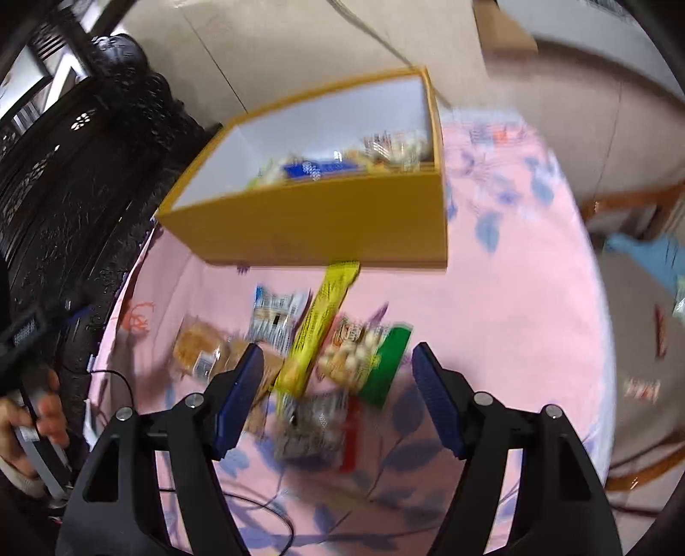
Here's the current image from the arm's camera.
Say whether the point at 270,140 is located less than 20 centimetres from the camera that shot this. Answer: Nope.
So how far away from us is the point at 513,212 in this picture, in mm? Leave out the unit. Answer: 236
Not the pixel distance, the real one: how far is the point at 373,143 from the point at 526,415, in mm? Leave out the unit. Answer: 323
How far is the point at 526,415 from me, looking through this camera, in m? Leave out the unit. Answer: 0.064
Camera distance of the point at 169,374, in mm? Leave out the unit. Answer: 289
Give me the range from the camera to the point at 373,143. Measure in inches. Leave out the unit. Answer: 11.8
